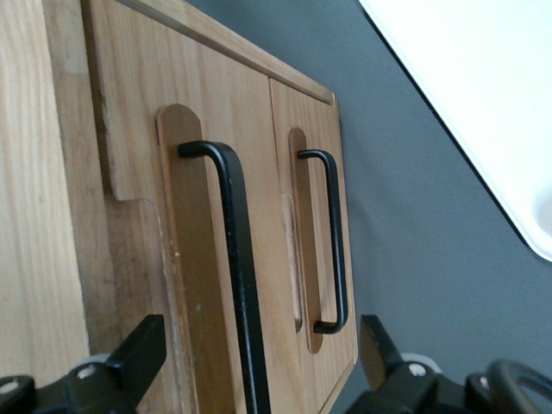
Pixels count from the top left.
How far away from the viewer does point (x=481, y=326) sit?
0.364 metres
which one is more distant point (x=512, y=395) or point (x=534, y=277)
Point (x=534, y=277)
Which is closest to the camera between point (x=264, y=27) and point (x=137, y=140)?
Point (x=137, y=140)
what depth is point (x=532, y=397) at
0.098 metres
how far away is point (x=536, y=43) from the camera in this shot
0.312 metres
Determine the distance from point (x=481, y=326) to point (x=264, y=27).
0.457 metres
